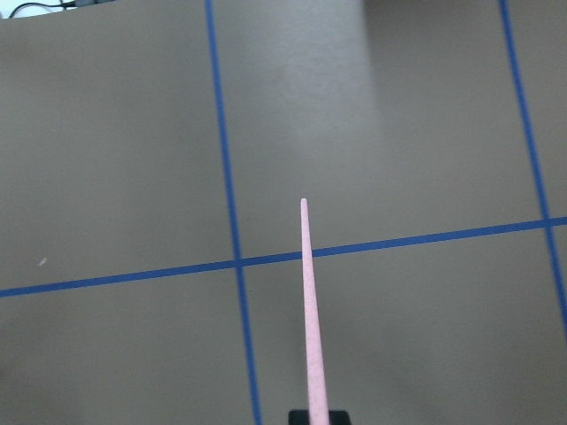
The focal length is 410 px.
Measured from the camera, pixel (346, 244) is 21in away.
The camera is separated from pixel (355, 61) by 22in.
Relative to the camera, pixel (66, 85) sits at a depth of 23in.
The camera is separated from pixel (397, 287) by 21in.
